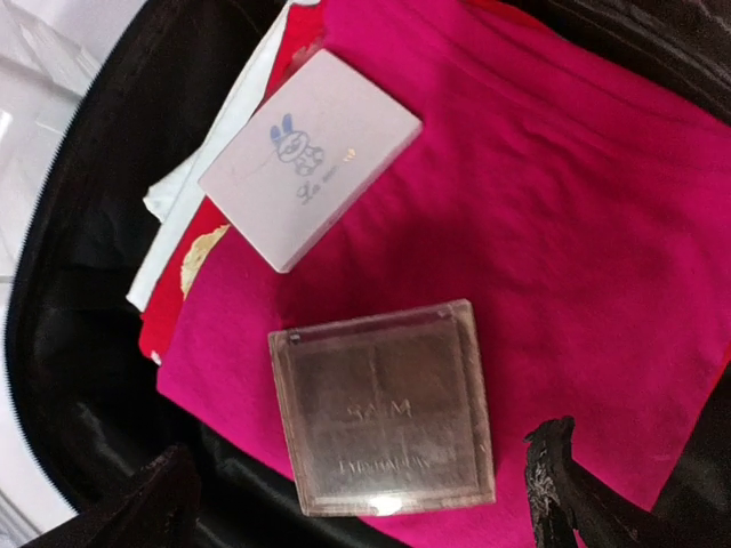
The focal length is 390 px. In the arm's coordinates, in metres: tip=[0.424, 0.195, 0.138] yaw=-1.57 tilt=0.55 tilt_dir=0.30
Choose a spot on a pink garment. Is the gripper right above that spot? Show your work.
Pink garment: at (556, 199)
Spot straight below the gripper: (374, 438)
Error right in the picture ≈ 0.064 m
Error up in the picture ≈ 0.078 m
Picture right, in the arm's axes = (cos(yaw), sin(yaw)) = (cos(-1.57), sin(-1.57)) = (0.001, -1.000)
Picture up, in the arm's axes = (-sin(yaw), cos(yaw)) = (1.000, 0.001)
Move = error right × picture right + error up × picture up = 0.064 × (0.001, -1.000) + 0.078 × (1.000, 0.001) = (0.078, -0.064) m
New position = tip + move = (0.424, 0.195) + (0.078, -0.064) = (0.502, 0.131) m
Length of the move = √(0.078² + (-0.064)²) = 0.101 m
Lined up (within 0.02 m)? 0.101 ≥ 0.02, so no
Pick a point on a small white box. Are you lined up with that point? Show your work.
Small white box: at (328, 131)
Spot straight below the gripper: (374, 438)
Error right in the picture ≈ -0.015 m
Error up in the picture ≈ 0.105 m
Picture right, in the arm's axes = (cos(yaw), sin(yaw)) = (cos(-1.57), sin(-1.57)) = (0.001, -1.000)
Picture up, in the arm's axes = (-sin(yaw), cos(yaw)) = (1.000, 0.001)
Move = error right × picture right + error up × picture up = -0.015 × (0.001, -1.000) + 0.105 × (1.000, 0.001) = (0.105, 0.015) m
New position = tip + move = (0.424, 0.195) + (0.105, 0.015) = (0.529, 0.210) m
Length of the move = √(0.105² + 0.015²) = 0.106 m
Lined up (within 0.02 m)? 0.106 ≥ 0.02, so no
